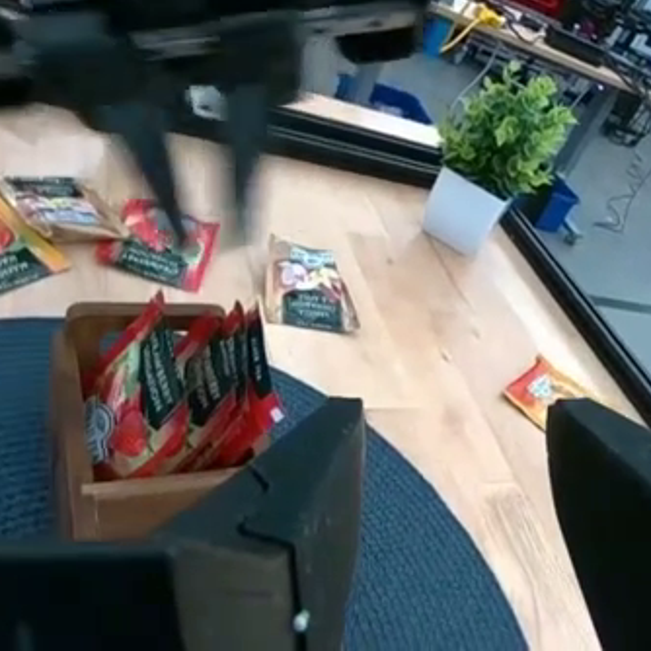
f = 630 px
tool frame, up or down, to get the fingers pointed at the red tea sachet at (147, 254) down
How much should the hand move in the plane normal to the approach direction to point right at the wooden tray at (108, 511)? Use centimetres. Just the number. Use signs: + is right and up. [-11.4, -9.3]
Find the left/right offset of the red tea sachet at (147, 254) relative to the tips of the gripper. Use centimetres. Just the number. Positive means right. -17.1
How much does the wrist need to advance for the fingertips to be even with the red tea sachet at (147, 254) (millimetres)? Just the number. 293
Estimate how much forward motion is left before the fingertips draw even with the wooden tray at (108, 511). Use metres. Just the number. 0.087
